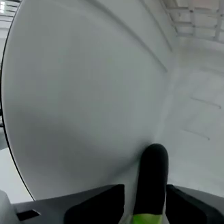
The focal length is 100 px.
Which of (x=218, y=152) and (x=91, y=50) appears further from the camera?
(x=218, y=152)

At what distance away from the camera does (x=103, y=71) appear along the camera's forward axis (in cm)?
8.0

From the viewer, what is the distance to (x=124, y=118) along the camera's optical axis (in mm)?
110

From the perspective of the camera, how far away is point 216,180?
0.309 ft

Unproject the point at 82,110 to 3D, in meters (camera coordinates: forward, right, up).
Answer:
(0.078, -0.021, 0.001)

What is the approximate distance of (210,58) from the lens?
0.376 ft

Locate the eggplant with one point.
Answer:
(150, 173)

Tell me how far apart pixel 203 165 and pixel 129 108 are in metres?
0.169

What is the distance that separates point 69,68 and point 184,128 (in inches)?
7.01

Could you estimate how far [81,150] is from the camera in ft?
0.273

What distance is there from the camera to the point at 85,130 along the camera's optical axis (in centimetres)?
8.3

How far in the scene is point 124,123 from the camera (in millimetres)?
112

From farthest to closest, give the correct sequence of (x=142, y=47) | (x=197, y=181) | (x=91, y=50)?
(x=197, y=181) → (x=142, y=47) → (x=91, y=50)

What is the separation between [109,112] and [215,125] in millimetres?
166

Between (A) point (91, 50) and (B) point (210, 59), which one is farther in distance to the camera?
(B) point (210, 59)

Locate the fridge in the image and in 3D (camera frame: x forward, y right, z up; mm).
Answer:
[97,82], at (80, -11, 22)

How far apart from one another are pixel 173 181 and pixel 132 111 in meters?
0.168

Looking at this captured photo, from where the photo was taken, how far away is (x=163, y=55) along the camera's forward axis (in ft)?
0.414

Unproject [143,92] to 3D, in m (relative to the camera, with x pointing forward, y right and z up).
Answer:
(0.122, 0.037, 0.025)
